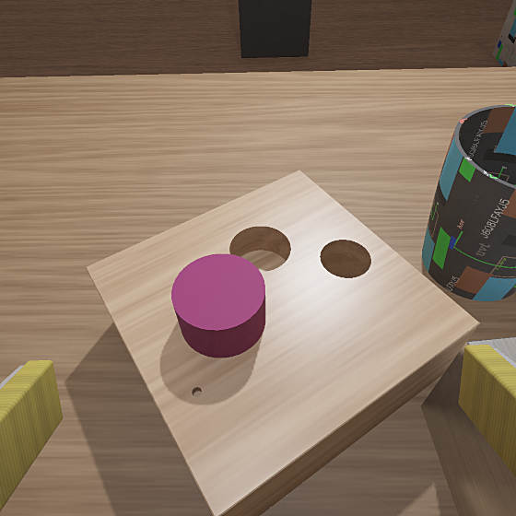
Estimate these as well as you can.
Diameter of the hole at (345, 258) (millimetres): 28 millimetres
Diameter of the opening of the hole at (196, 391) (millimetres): 4 millimetres
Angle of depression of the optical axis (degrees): 50 deg
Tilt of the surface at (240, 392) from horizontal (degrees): 0 deg
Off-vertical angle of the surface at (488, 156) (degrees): 4 deg
